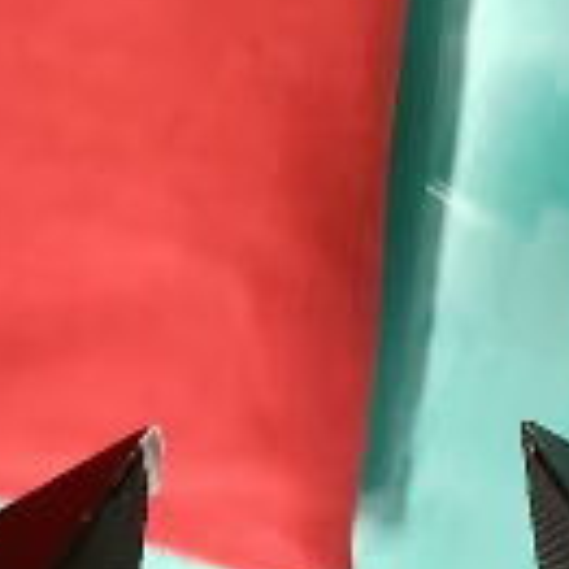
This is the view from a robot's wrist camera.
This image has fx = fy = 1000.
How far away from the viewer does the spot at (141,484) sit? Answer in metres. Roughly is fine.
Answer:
0.16
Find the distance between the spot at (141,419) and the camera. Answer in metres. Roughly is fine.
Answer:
0.23
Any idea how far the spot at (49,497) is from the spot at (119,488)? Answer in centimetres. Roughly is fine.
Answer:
1
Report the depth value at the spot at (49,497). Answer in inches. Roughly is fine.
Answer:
5
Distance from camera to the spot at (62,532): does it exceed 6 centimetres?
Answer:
Yes
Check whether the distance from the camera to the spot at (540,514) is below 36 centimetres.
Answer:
Yes
